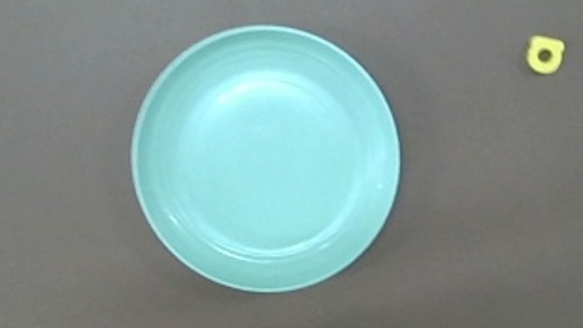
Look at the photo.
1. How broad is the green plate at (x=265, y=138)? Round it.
Approx. 0.20 meters
